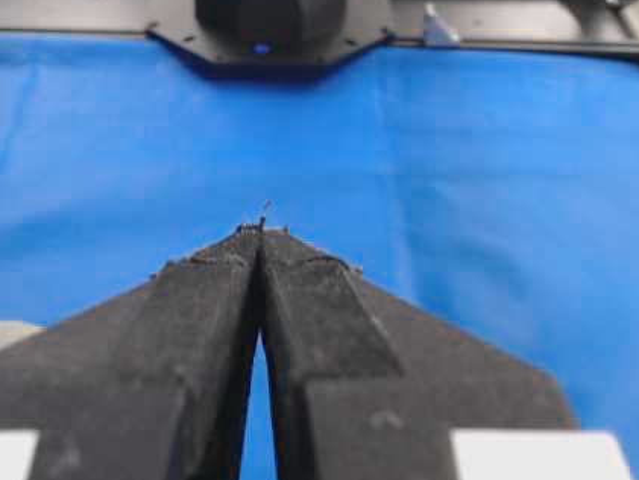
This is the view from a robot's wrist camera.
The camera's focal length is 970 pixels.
Relative to the camera, pixel [23, 2] sits at a depth of 84 centimeters.
The camera's distance to pixel [415, 40] is greater than its distance to pixel [494, 214] by 19 centimeters.
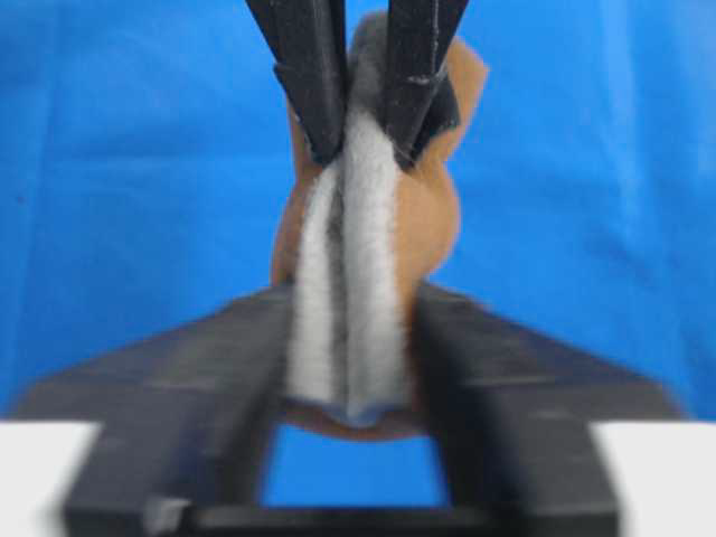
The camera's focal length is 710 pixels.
Relative to the camera, pixel [50, 332] sits at a depth of 30 centimeters.
